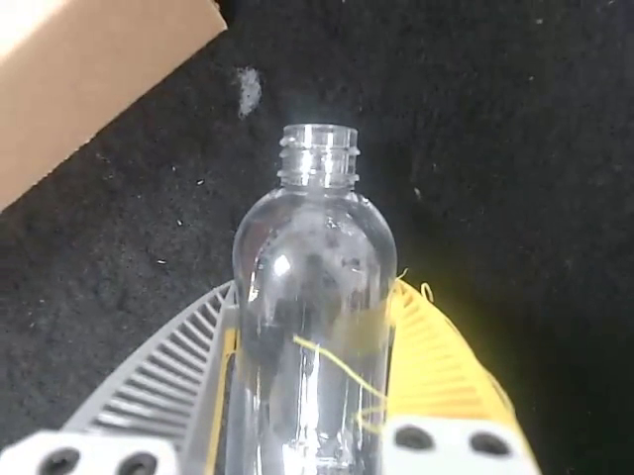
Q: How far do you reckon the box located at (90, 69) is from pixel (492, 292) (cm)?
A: 12.6cm.
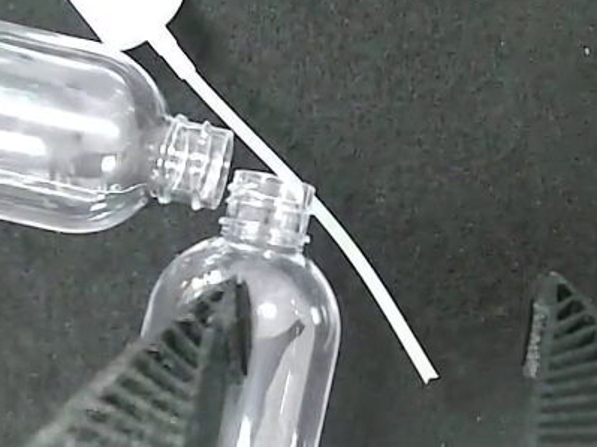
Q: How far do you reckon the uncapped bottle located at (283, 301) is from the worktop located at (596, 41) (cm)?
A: 11.5cm.
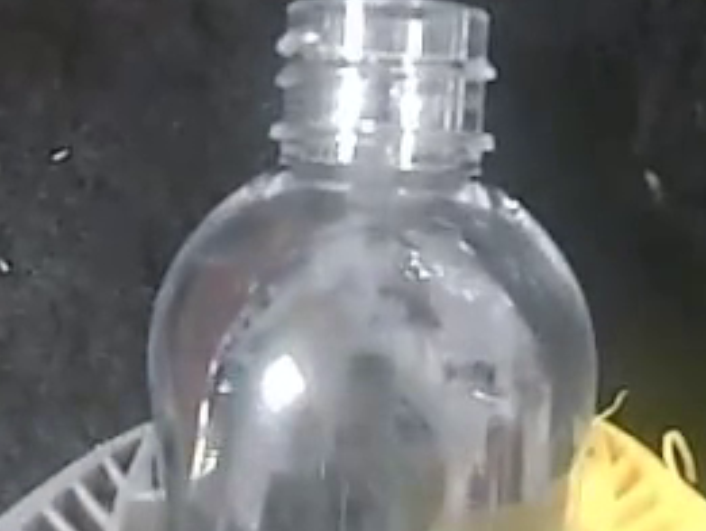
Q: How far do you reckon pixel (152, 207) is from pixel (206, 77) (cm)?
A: 1.6cm.
